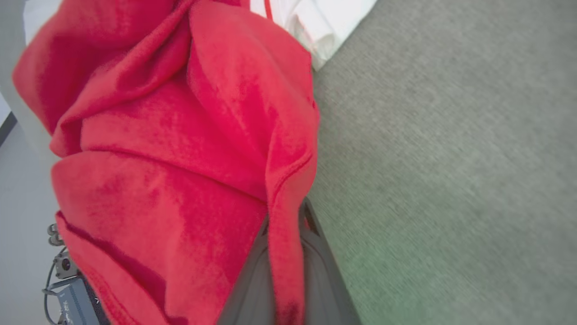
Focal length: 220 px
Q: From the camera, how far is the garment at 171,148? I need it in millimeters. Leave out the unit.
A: 105
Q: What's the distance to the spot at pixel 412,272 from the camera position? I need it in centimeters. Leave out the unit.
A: 11.6
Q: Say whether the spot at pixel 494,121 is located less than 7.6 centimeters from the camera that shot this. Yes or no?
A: No.
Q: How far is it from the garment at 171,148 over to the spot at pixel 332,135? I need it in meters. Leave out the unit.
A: 0.084
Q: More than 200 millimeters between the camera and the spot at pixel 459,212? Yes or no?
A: No.
